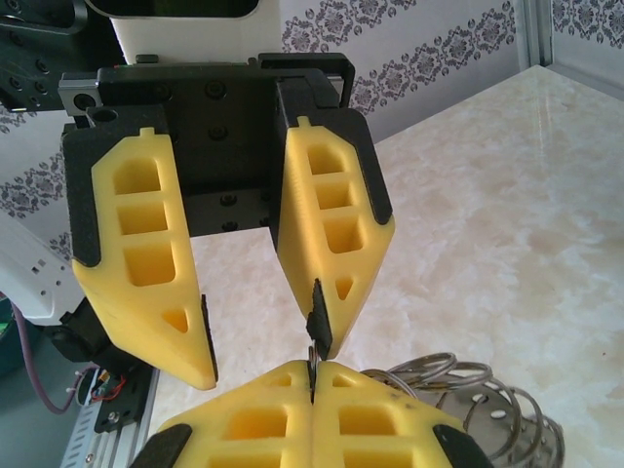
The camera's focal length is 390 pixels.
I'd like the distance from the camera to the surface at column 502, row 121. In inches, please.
22.7
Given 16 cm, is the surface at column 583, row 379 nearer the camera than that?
nope
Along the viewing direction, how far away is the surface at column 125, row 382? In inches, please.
20.5
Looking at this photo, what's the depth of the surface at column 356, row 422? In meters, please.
0.071
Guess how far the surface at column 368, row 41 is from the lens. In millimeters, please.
636
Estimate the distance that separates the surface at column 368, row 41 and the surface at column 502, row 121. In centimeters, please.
25.4
